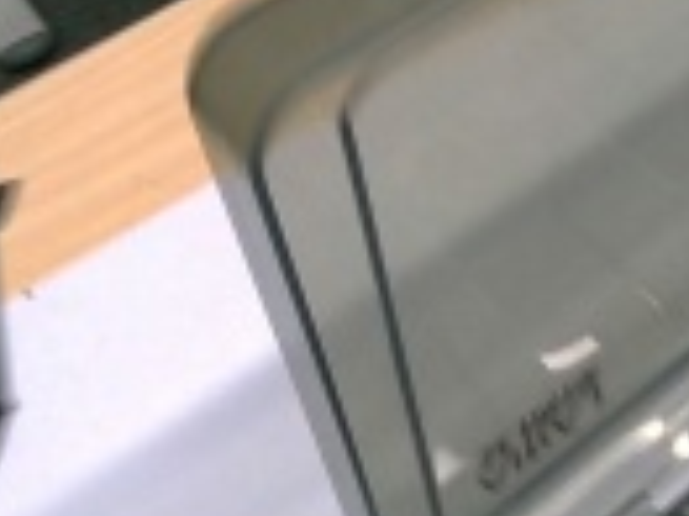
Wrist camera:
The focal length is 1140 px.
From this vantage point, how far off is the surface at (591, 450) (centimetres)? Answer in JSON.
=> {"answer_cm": 19.8}
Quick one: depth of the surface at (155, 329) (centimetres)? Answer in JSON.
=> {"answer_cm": 28.7}
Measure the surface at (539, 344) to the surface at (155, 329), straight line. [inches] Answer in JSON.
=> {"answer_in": 5.6}
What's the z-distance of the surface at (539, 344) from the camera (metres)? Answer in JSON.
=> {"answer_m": 0.168}
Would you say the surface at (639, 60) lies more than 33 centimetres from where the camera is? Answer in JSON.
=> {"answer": false}
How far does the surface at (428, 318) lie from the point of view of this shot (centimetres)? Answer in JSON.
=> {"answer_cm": 14.4}
